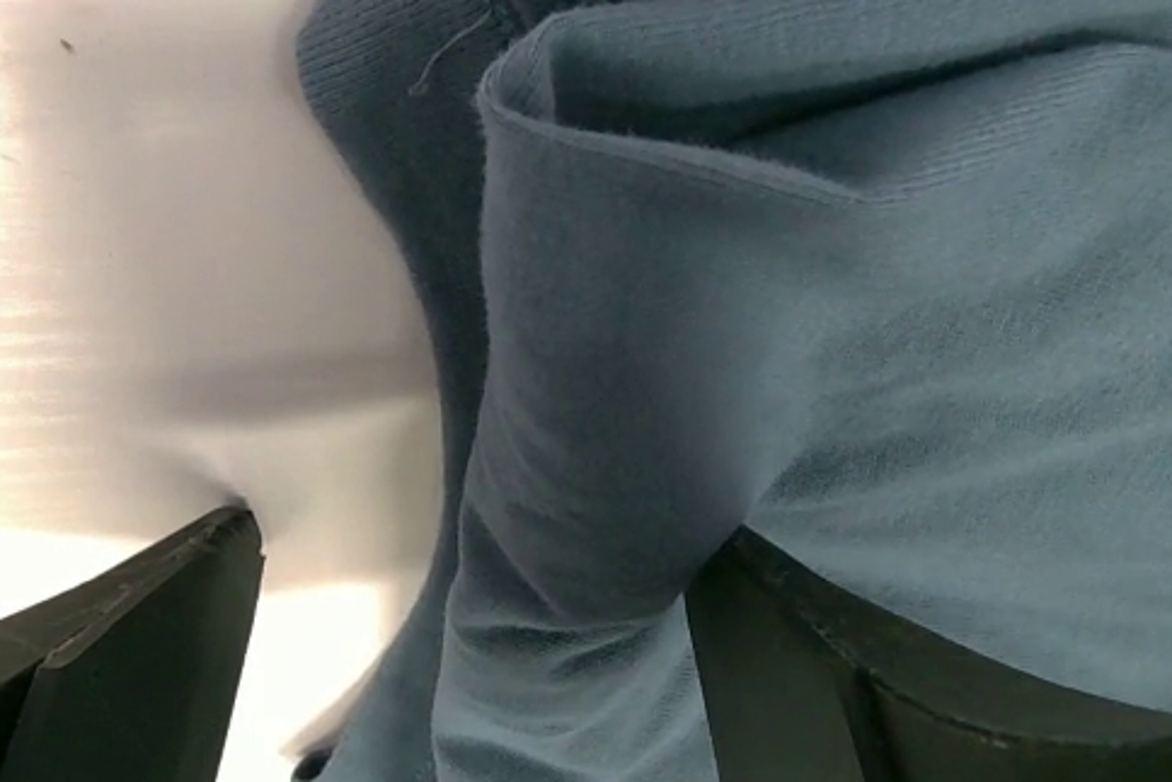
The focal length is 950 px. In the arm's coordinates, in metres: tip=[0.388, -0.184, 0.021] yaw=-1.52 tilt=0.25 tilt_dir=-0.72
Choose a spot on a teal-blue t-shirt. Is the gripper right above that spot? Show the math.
Teal-blue t-shirt: pixel (885, 311)
Going straight down, the gripper lands at: (466, 523)
Error right in the picture: about 0.047 m
Error up in the picture: about 0.048 m
Picture right, in the arm's axes = (cos(yaw), sin(yaw)) = (cos(-1.52), sin(-1.52)) = (0.051, -0.999)
Picture up, in the arm's axes = (-sin(yaw), cos(yaw)) = (0.999, 0.051)
Move = error right * picture right + error up * picture up = 0.047 * (0.051, -0.999) + 0.048 * (0.999, 0.051) = (0.050, -0.045) m
Goal = tip + move = (0.388, -0.184) + (0.050, -0.045) = (0.438, -0.229) m
Distance to move = sqrt(0.050^2 + (-0.045)^2) = 0.067 m
Lined up (within 0.02 m)? 0.067 >= 0.02, so no
